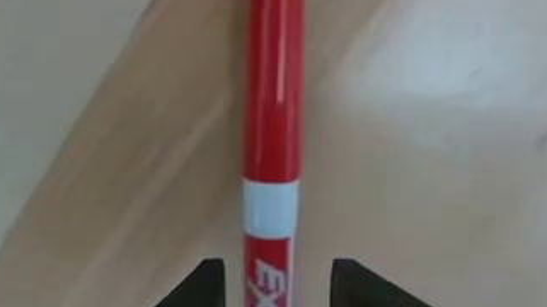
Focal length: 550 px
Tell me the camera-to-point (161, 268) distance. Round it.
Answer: Approximately 12 cm.
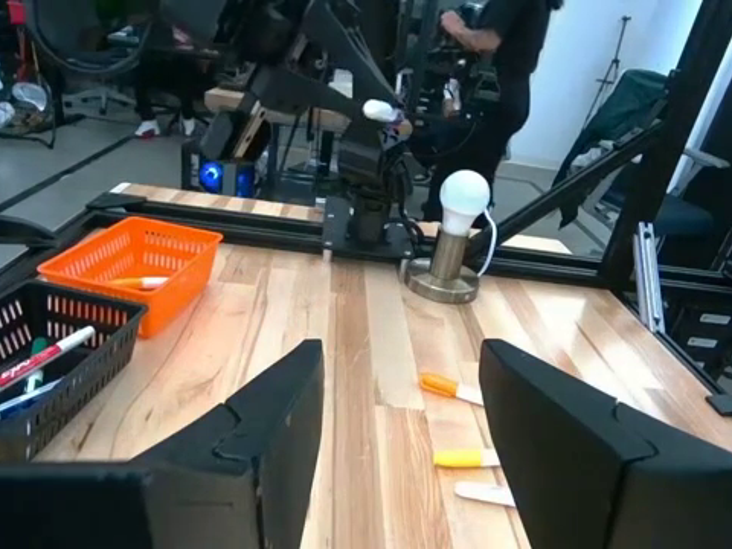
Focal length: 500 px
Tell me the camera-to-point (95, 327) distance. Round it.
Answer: Approximately 41 cm.
